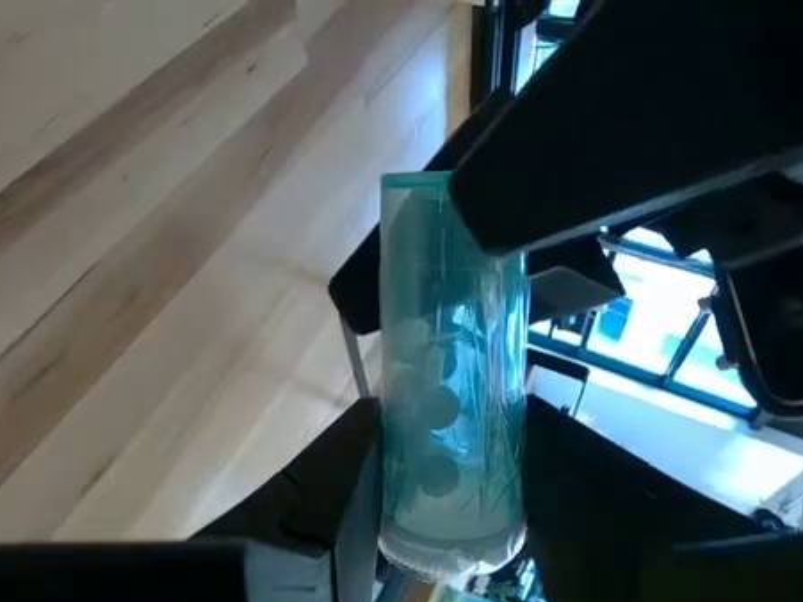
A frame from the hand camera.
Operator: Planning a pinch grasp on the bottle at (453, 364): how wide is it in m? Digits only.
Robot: 0.024
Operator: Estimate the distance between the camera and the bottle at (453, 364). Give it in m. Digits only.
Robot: 0.096
